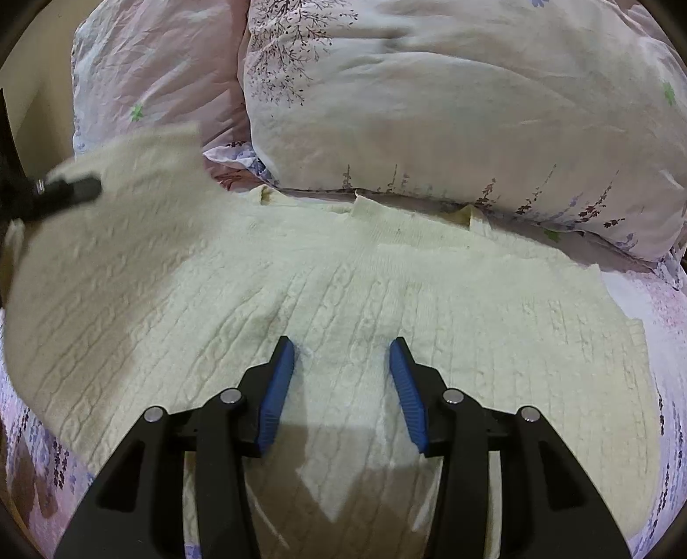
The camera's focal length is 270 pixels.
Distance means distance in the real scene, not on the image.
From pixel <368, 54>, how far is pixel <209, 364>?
approx. 20.4 centimeters
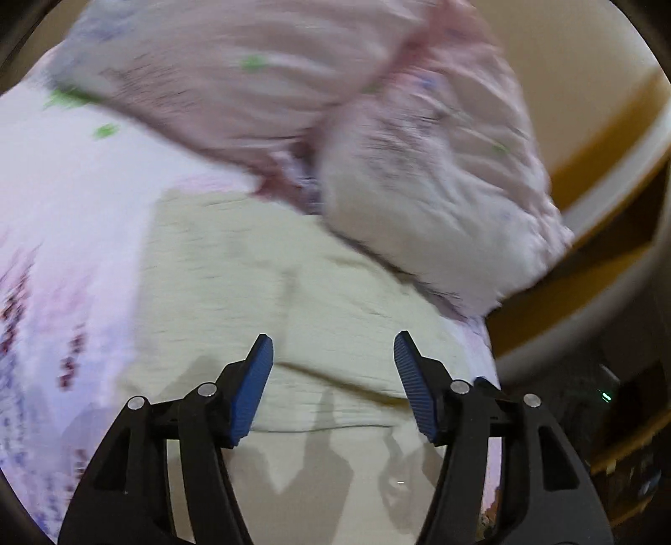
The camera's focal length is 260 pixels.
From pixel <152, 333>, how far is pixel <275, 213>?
approx. 18.0 centimeters
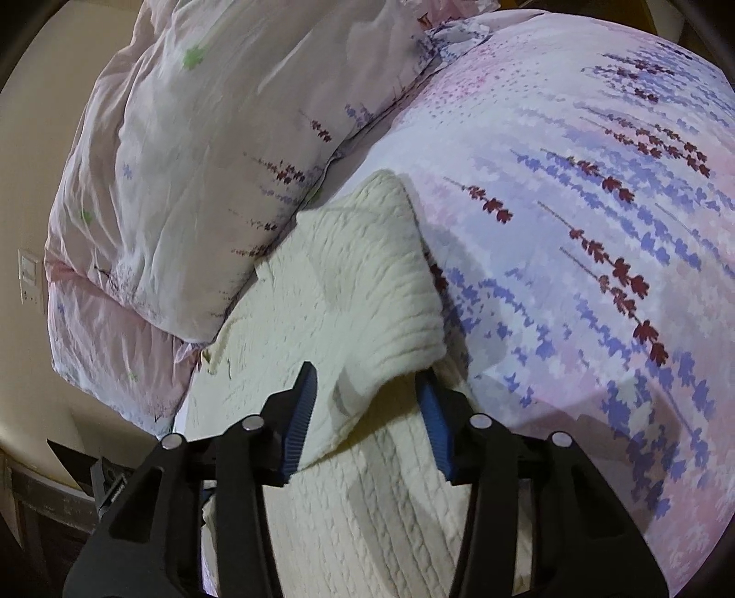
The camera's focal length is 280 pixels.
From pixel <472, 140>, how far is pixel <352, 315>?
approx. 14.0 centimeters
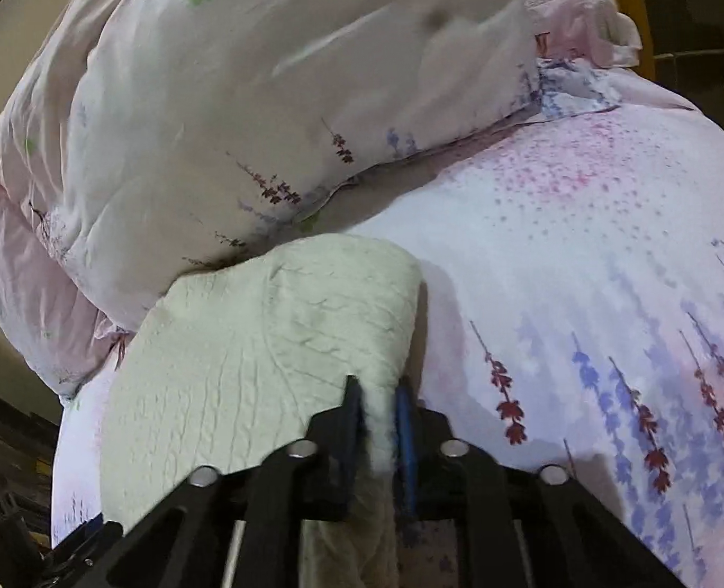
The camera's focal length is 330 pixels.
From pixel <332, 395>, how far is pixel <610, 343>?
approx. 11.7 centimeters
